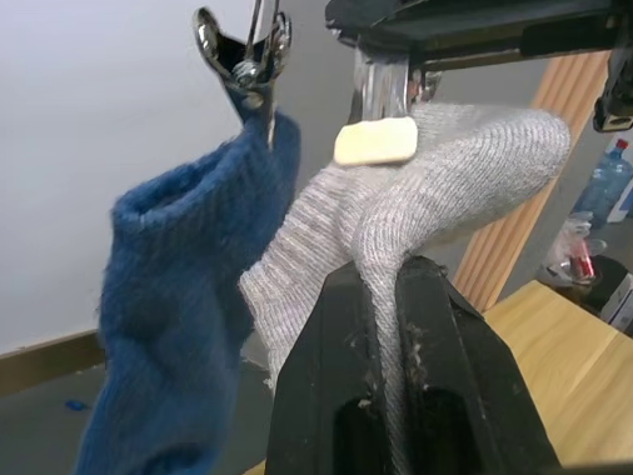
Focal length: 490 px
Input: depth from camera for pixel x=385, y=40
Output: 129 millimetres.
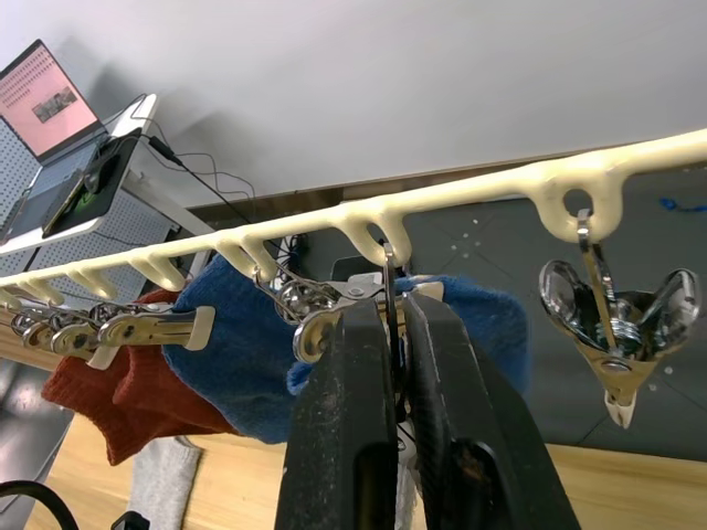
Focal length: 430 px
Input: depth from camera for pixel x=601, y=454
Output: 265 millimetres.
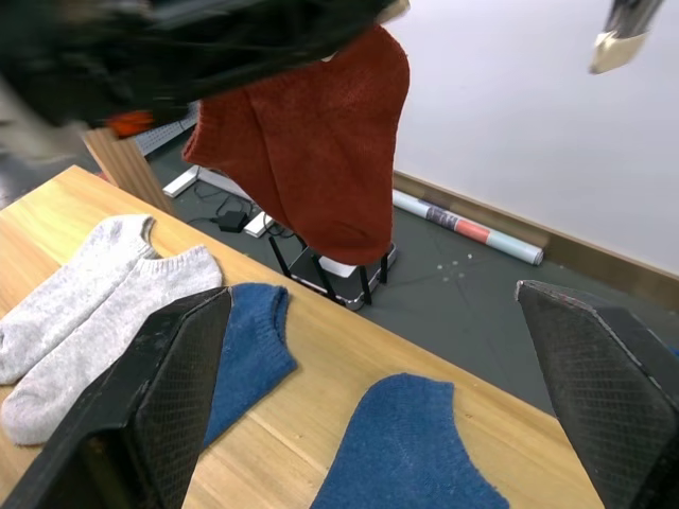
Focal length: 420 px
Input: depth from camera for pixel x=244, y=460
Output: 266 millimetres.
